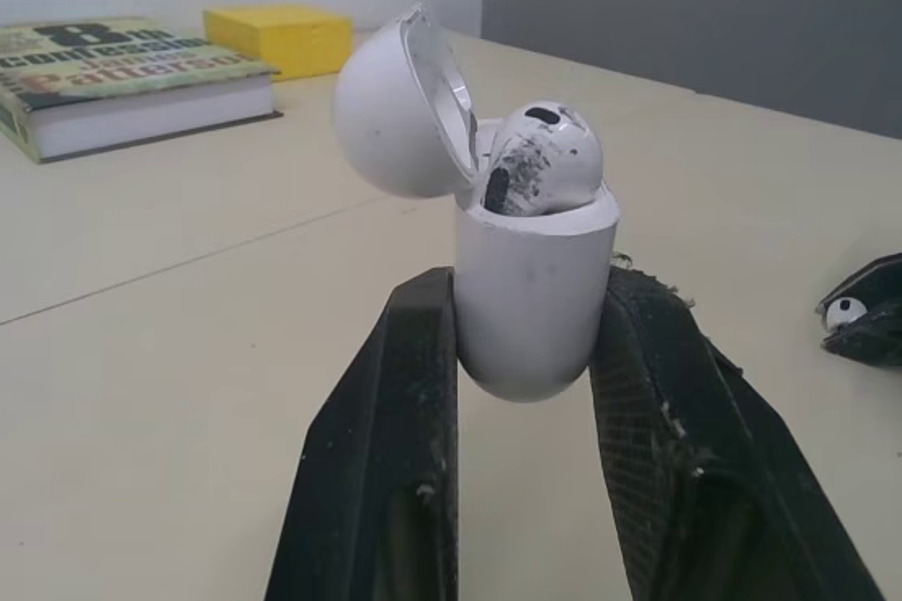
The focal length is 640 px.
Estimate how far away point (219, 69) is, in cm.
47.0
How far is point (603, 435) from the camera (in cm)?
7.9
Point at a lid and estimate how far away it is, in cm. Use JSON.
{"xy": [406, 121], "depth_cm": 7.1}
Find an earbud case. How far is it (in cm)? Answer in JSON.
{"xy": [528, 271], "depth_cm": 7.4}
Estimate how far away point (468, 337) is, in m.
0.083
